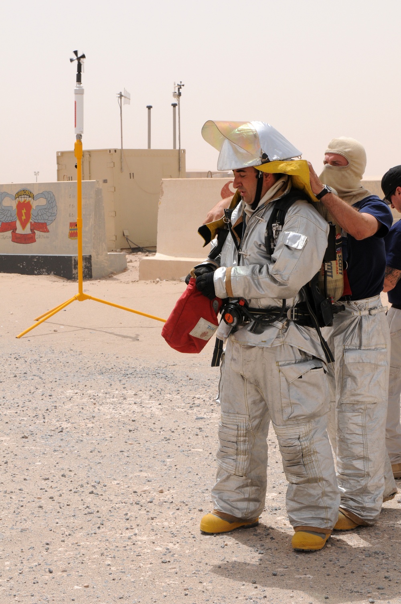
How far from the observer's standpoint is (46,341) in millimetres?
7480

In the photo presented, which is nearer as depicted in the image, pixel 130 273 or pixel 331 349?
pixel 331 349

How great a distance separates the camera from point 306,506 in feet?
9.78

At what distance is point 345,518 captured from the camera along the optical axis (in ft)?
10.4

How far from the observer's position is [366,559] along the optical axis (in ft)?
9.48

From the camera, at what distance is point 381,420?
3.11m

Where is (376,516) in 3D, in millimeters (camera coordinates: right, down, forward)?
(843, 1029, 3164)

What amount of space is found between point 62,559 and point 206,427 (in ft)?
6.20

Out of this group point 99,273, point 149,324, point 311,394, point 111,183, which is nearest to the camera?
point 311,394

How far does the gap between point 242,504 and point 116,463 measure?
1181 mm

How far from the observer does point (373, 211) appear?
302 cm

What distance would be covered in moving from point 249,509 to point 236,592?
1.81 ft

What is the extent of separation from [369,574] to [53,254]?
10.8 m

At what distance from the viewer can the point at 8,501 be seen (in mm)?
3584

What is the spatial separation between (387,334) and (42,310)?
6.74m

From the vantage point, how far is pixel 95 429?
4691 mm

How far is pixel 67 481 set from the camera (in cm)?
385

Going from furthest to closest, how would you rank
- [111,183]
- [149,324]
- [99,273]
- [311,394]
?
1. [111,183]
2. [99,273]
3. [149,324]
4. [311,394]

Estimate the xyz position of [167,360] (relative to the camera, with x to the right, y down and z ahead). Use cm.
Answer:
(-33, 59, 664)

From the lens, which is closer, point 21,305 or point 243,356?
point 243,356

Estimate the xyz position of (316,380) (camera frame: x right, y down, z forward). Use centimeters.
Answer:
(51, 35, 290)

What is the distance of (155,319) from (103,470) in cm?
375
